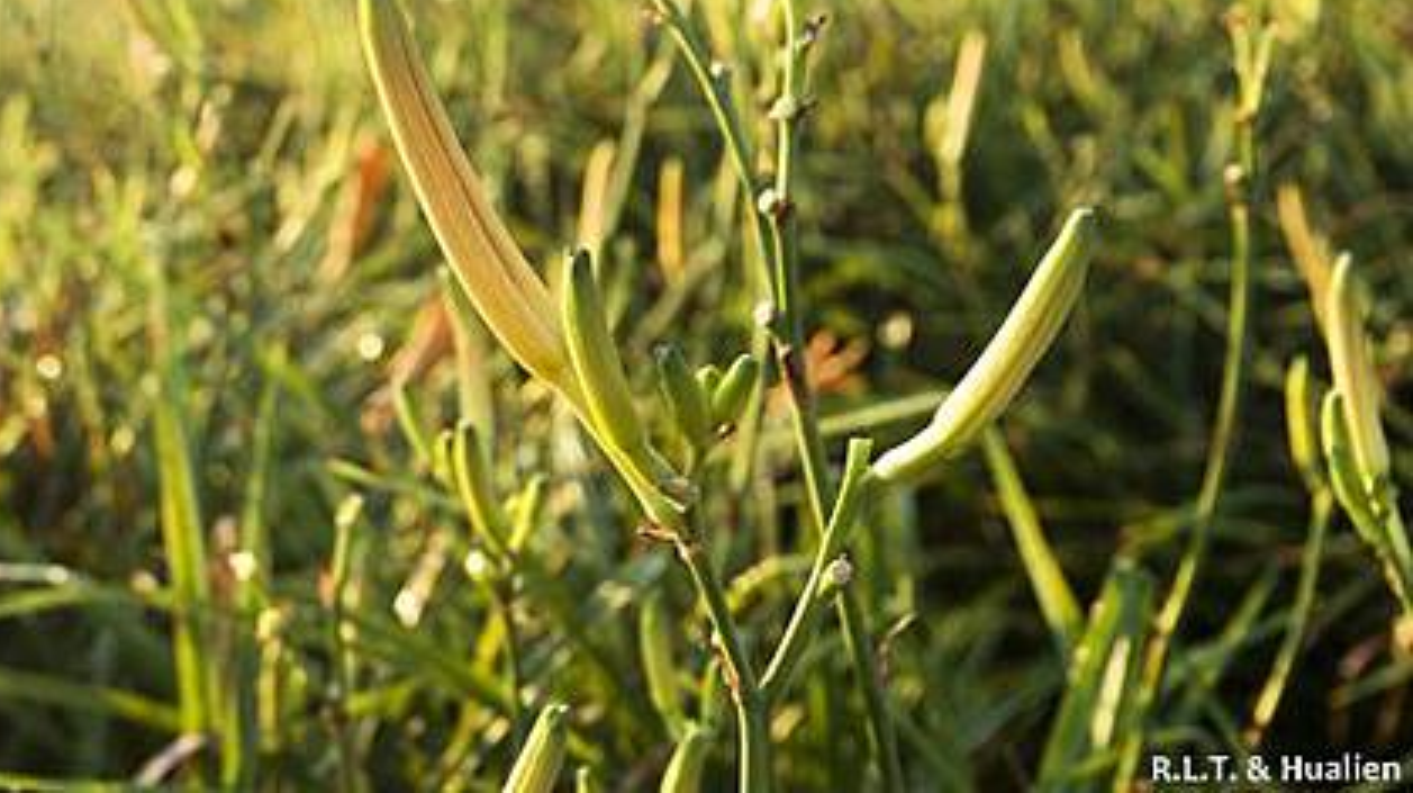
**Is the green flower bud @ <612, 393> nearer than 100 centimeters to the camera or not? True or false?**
True.

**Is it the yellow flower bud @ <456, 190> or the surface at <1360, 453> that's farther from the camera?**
The surface at <1360, 453>.

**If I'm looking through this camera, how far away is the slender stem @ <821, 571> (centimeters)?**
61 centimeters.

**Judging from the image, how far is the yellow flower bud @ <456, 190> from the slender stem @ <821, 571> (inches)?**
4 inches.

